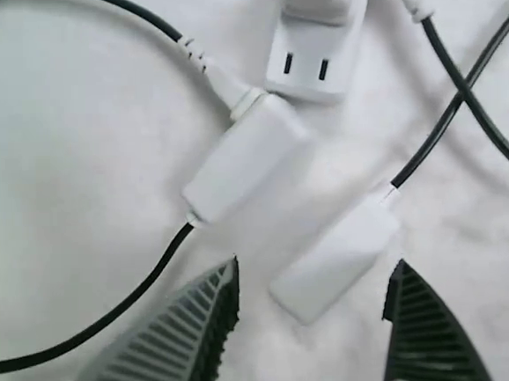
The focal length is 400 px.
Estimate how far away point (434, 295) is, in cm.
10.6
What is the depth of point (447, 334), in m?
0.09
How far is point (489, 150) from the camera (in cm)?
14.5
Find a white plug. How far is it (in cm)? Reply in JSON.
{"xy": [332, 255], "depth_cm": 14.0}
